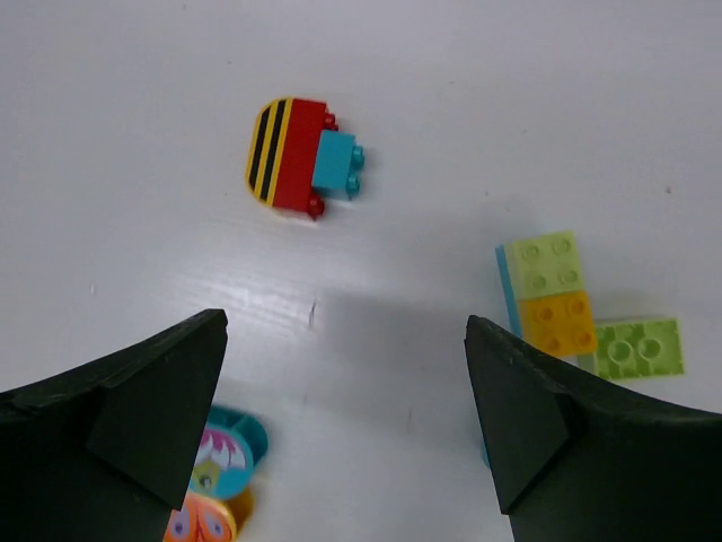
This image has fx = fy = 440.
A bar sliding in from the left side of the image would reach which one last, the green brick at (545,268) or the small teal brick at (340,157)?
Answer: the green brick
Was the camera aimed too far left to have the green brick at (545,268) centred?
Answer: yes
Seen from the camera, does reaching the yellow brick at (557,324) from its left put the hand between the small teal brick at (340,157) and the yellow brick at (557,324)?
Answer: yes
